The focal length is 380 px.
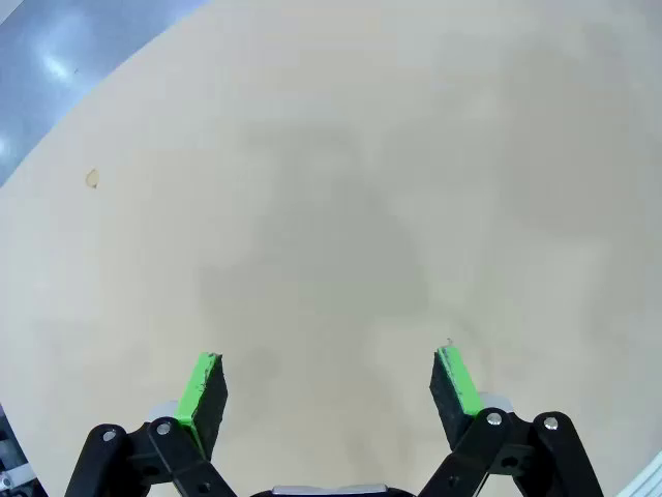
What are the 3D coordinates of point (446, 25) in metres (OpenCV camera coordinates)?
(0.102, -0.200, 0.276)

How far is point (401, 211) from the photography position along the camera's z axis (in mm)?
260

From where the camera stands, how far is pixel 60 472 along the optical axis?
10.33 inches

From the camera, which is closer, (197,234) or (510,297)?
(510,297)

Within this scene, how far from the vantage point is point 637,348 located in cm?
22.6

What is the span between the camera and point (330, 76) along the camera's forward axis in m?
0.279

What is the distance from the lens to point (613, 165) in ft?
0.807

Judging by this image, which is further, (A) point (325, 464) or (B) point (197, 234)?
(B) point (197, 234)

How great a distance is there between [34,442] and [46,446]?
21 mm

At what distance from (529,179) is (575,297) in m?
0.096

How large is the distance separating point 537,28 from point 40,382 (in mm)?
584

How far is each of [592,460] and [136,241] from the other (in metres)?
0.416

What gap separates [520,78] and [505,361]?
22.8 cm

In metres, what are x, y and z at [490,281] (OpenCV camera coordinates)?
(0.113, 0.019, 0.247)

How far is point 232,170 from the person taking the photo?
277mm

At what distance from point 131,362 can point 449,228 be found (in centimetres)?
26.7

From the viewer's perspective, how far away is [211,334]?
26.3 centimetres

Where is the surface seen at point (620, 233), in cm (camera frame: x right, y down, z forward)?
(23.4, -1.7, 23.9)

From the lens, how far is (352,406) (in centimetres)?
24.7

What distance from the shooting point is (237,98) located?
28.5cm
